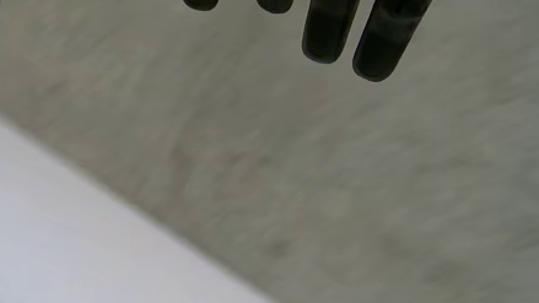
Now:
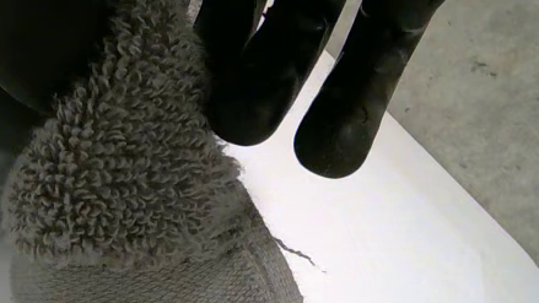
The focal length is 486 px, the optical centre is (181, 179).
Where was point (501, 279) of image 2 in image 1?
out of view
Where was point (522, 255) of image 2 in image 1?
out of view
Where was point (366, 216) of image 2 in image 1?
out of view
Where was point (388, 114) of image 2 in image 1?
out of view
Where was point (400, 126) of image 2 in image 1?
out of view
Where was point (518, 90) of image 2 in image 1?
out of view
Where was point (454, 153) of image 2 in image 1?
out of view
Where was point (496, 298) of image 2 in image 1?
out of view
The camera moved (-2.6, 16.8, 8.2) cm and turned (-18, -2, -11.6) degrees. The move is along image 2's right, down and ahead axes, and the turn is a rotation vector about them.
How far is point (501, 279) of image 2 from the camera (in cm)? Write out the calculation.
Match in image 1: out of view, so can't triangulate
Depth by eye ≈ 44.6 cm
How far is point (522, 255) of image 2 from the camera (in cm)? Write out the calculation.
Match in image 1: out of view, so can't triangulate
Depth by eye ≈ 56.4 cm
